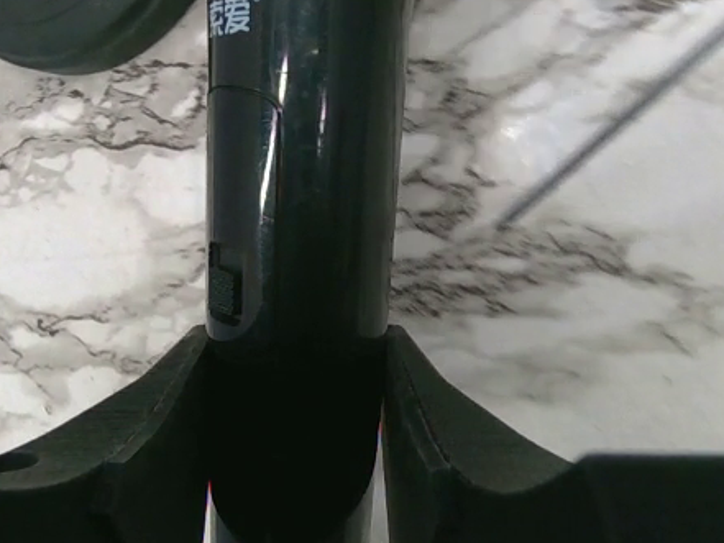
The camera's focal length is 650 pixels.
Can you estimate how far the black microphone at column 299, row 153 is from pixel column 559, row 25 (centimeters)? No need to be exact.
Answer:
8 cm
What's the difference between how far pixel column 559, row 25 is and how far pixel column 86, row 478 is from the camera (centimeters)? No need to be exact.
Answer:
9 cm
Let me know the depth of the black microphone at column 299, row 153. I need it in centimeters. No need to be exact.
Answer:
11 cm
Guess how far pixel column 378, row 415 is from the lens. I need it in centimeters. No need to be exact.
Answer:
13 cm
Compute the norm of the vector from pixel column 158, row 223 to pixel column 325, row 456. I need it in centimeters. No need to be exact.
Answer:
10 cm
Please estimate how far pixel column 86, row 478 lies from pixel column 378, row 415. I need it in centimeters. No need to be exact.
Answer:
8 cm
